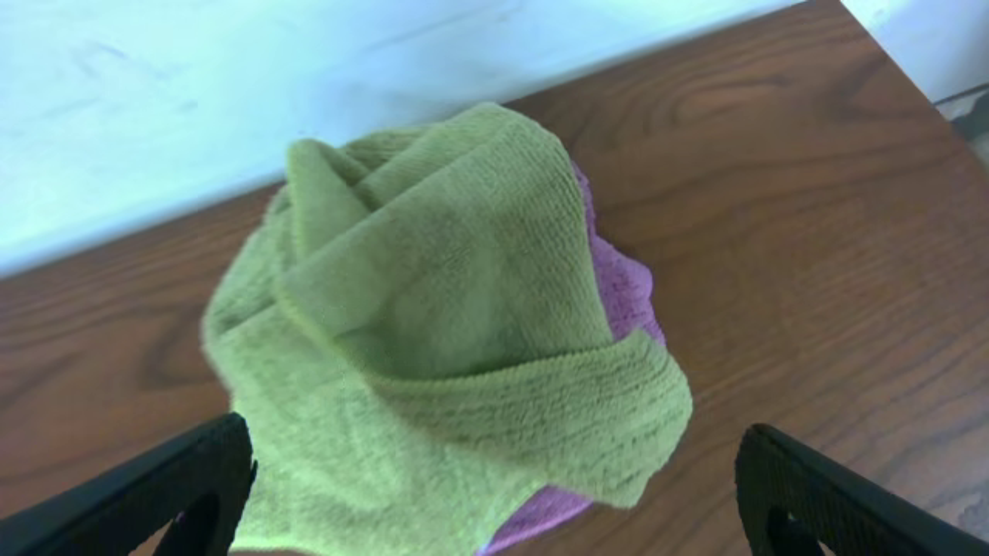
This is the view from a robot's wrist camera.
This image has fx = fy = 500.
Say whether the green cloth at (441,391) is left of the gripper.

Yes.

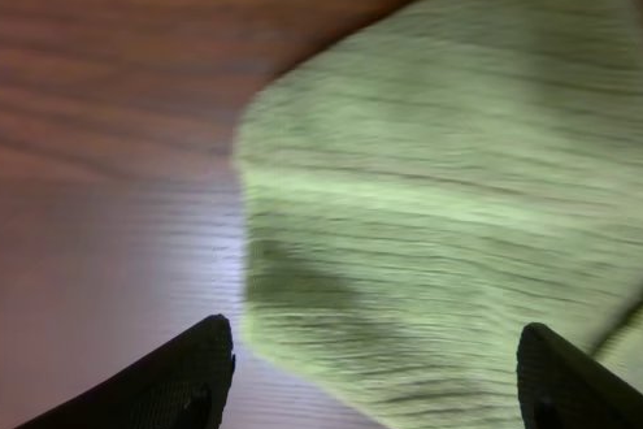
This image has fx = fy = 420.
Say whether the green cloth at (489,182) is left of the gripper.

No.

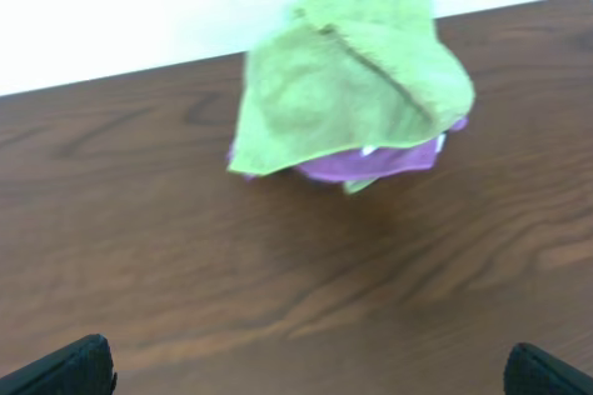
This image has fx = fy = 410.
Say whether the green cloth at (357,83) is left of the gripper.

No.

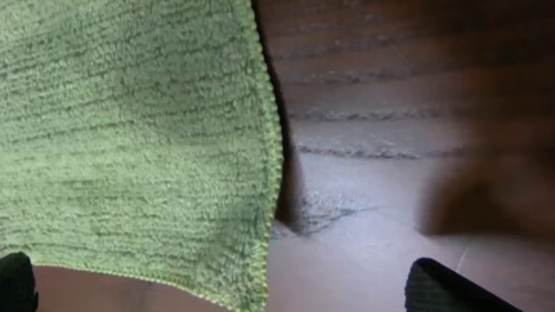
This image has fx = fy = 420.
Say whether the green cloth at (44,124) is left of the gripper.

Yes.

